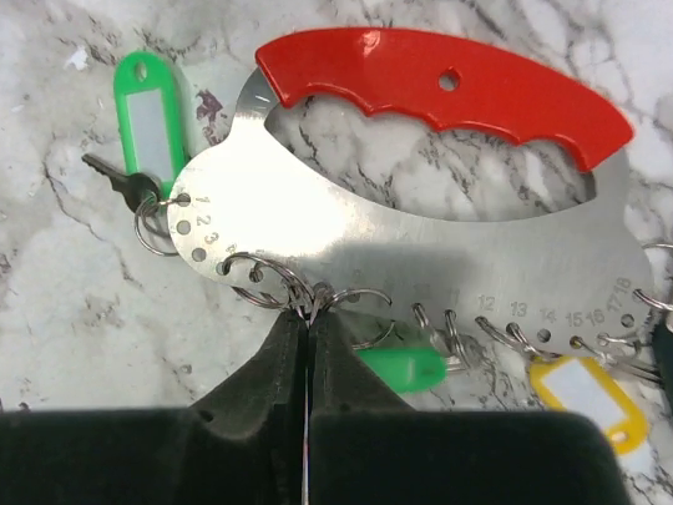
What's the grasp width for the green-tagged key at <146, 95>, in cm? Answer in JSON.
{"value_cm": 2.0}

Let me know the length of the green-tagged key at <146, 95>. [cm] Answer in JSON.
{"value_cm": 4.2}

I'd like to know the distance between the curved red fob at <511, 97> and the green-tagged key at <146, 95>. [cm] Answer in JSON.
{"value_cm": 11.6}

